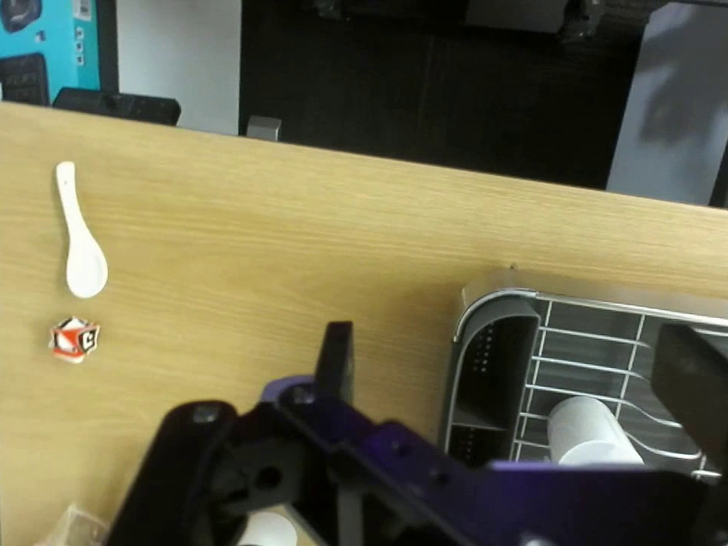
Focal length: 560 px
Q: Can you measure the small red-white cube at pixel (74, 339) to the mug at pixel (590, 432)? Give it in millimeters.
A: Just about 520 mm.
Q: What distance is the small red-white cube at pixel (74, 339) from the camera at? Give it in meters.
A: It's about 0.608 m away.
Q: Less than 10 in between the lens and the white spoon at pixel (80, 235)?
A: no
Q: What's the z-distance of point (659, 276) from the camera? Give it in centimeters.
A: Roughly 53.3 cm.
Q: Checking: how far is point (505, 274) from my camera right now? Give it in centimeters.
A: About 50.0 cm from the camera.
